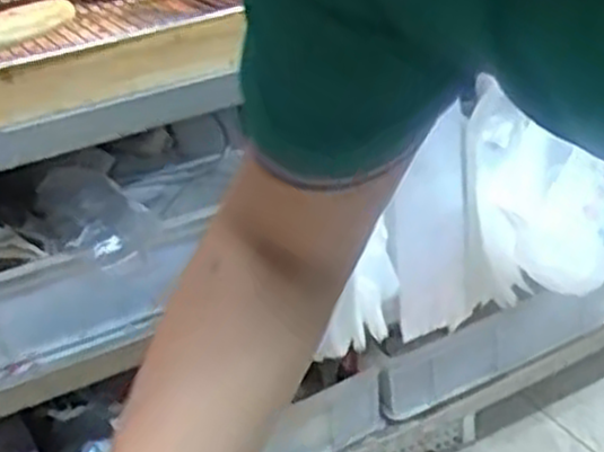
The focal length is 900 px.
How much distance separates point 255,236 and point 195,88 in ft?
2.127

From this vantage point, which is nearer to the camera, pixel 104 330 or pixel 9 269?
pixel 9 269

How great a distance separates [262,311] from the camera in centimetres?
42.5

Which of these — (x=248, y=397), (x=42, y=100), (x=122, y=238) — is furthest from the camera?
(x=122, y=238)

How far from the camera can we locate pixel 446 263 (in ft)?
3.921

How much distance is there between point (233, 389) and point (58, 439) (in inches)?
37.93

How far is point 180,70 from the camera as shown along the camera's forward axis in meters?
0.998

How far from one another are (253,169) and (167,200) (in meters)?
0.729

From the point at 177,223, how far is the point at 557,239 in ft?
1.574

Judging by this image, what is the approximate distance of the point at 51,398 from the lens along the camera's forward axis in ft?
3.836

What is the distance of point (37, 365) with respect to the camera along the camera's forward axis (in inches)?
43.72

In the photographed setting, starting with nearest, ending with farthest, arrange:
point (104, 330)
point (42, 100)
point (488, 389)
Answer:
point (42, 100) → point (104, 330) → point (488, 389)

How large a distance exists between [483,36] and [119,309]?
3.132ft

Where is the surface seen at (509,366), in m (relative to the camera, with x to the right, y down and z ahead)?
(0.331, 0.224, 1.424)

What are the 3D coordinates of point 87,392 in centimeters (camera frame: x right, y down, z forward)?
(-28.5, 22.2, 121.0)

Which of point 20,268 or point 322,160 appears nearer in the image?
point 322,160

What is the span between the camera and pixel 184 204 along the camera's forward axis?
1159 millimetres

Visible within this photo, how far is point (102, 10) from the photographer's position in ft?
3.351

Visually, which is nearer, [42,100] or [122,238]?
[42,100]

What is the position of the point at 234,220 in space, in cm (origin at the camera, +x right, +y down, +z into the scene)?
(-3.2, -0.3, 42.6)

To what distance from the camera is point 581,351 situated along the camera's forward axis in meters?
1.474

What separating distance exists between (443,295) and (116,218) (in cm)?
44.7

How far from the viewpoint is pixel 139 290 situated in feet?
3.900
